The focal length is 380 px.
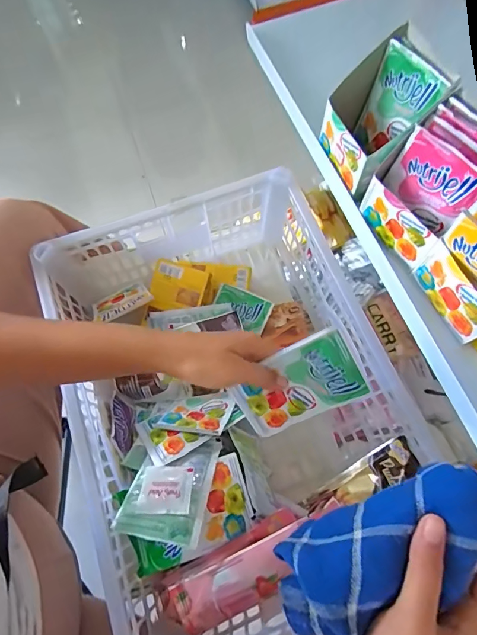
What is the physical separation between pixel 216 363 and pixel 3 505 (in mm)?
222

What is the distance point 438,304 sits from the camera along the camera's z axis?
339 millimetres

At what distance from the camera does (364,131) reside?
400 mm

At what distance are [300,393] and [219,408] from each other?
0.124 meters

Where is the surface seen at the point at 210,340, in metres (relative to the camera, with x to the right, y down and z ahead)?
(-0.023, 0.019, 0.314)

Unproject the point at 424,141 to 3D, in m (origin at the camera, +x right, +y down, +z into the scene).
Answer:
(0.150, -0.142, 0.306)

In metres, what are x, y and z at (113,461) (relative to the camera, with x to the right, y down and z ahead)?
(-0.130, 0.150, 0.394)

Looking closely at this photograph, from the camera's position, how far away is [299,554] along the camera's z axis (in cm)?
24.1

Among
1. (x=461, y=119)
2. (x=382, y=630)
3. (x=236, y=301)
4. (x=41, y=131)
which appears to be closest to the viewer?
(x=382, y=630)

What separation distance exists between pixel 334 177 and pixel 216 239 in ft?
1.141

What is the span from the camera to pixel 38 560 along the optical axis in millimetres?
340

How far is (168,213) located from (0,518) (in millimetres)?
335

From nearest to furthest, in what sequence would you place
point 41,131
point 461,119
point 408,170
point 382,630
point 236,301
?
1. point 382,630
2. point 461,119
3. point 408,170
4. point 236,301
5. point 41,131

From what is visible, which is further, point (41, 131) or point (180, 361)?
point (41, 131)

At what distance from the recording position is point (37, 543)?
1.144 ft

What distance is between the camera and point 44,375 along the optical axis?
32.1 cm

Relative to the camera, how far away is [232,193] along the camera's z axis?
45.6cm

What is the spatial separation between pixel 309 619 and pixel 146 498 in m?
0.183

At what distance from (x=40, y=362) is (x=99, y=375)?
4.8 centimetres

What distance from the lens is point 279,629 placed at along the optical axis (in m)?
0.314

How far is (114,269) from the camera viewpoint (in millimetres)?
505

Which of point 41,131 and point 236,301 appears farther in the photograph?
point 41,131
